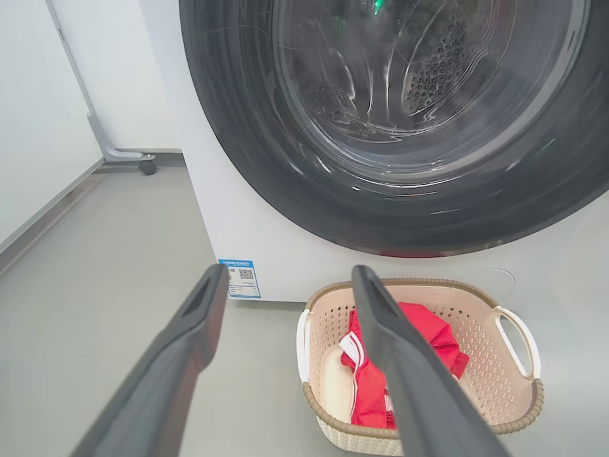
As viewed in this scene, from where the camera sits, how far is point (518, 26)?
317mm

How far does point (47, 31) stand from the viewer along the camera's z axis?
0.80 metres

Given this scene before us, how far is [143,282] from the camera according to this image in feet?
2.25

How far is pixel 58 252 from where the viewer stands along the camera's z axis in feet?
2.55

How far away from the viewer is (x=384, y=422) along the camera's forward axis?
36.3cm

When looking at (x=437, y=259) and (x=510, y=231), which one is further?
(x=437, y=259)

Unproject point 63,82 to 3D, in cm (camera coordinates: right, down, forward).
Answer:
(-71.4, -43.1, 86.7)

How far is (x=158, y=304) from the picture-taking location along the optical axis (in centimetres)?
63.7

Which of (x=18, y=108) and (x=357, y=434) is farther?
(x=18, y=108)

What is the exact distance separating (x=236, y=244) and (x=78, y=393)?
0.36 meters

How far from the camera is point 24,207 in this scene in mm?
752

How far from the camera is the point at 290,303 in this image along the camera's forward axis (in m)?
0.64

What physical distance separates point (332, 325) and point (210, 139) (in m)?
0.33

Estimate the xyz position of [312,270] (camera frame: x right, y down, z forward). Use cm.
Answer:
(1.4, 7.5, 55.1)

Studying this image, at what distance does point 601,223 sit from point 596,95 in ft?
2.27

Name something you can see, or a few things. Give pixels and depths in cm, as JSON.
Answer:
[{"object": "door", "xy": [429, 127], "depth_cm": 40.7}, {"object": "washer", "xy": [246, 234], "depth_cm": 51.3}]

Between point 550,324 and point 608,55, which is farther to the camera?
point 550,324

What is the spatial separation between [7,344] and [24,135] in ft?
1.69
